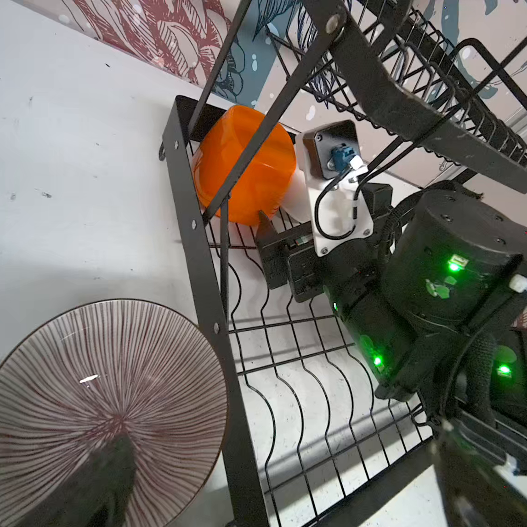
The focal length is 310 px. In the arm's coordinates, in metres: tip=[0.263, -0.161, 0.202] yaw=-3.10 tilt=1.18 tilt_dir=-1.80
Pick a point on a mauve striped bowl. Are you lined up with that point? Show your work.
Mauve striped bowl: at (117, 368)
Spot straight below the gripper: (168, 478)
Offset right in the picture ≈ -0.039 m
Offset up in the picture ≈ 0.058 m
Picture right, in the arm's axes = (cos(yaw), sin(yaw)) = (cos(-3.10), sin(-3.10)) = (-0.999, -0.042)
Picture up, in the arm's axes = (-sin(yaw), cos(yaw)) = (0.042, -0.999)
Move = offset right * picture right + offset up * picture up = -0.039 * (-0.999, -0.042) + 0.058 * (0.042, -0.999) = (0.041, -0.056) m
Target = tip + move = (0.263, -0.161) + (0.041, -0.056) = (0.304, -0.217) m
Length of the move = sqrt(0.041^2 + (-0.056)^2) = 0.069 m
Lined up (within 0.02 m)? 0.069 >= 0.02, so no
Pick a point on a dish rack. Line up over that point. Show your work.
Dish rack: at (322, 450)
Spot straight below the gripper: (168, 478)
Offset right in the picture ≈ 0.166 m
Offset up in the picture ≈ 0.032 m
Picture right, in the arm's axes = (cos(yaw), sin(yaw)) = (cos(-3.10), sin(-3.10)) = (-0.999, -0.042)
Picture up, in the arm's axes = (-sin(yaw), cos(yaw)) = (0.042, -0.999)
Move = offset right * picture right + offset up * picture up = 0.166 * (-0.999, -0.042) + 0.032 * (0.042, -0.999) = (-0.164, -0.039) m
Target = tip + move = (0.263, -0.161) + (-0.164, -0.039) = (0.099, -0.200) m
Length of the move = sqrt((-0.164)^2 + (-0.039)^2) = 0.169 m
Lined up before the move (within 0.02 m)? 0.169 >= 0.02, so no
